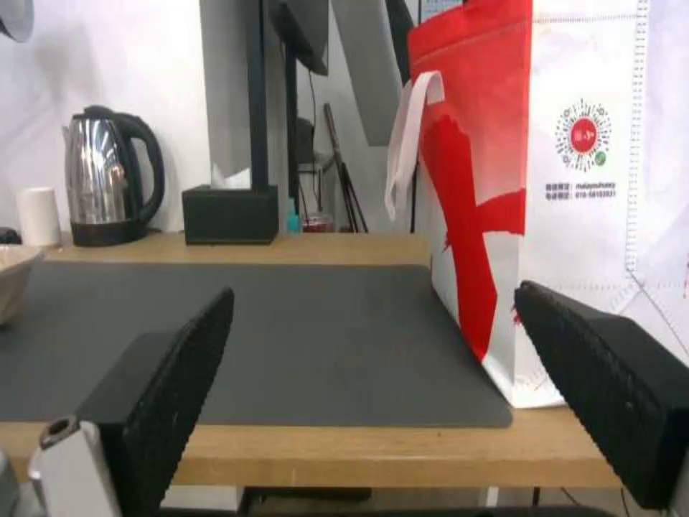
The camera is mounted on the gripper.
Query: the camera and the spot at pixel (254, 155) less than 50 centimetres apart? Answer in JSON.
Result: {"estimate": false}
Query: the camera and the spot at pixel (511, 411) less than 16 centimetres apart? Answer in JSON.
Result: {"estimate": false}
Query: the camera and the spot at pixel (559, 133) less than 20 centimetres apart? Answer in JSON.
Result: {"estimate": false}
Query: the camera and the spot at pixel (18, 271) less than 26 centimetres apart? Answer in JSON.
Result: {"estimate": false}
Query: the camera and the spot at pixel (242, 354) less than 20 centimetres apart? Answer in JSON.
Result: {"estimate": false}
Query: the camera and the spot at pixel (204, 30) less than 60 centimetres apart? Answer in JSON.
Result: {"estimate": false}
